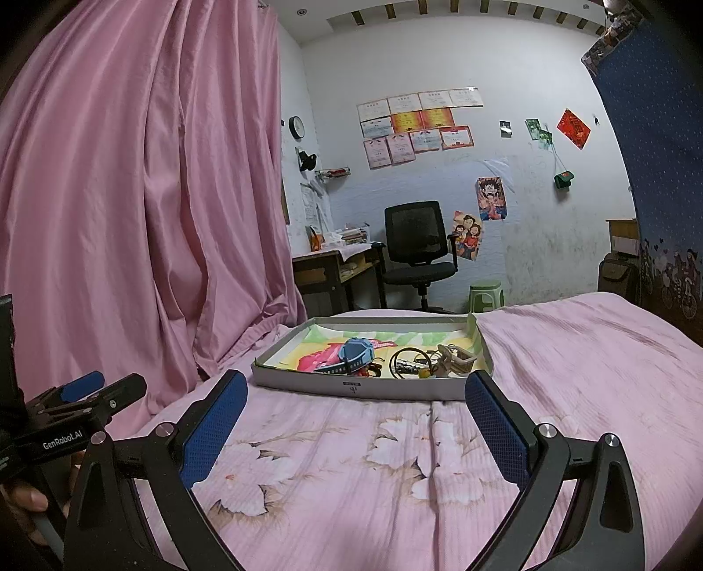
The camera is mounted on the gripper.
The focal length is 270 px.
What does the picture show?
A bedroom seen from behind gripper jaws, with a shallow box of small items on a floral pink bed, a long pink curtain, and a desk and chair by a wall of certificates and pictures.
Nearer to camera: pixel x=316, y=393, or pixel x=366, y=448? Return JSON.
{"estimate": "pixel x=366, y=448"}
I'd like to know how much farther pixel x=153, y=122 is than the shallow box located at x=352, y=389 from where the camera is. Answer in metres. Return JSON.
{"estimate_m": 0.135}
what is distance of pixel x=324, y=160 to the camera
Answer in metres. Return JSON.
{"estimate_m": 2.227}
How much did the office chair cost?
The photo doesn't show what the chair cost, so I can't tell.
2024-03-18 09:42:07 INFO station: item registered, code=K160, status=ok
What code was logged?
K160
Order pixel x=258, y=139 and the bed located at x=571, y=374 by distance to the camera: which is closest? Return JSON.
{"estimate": "bed located at x=571, y=374"}
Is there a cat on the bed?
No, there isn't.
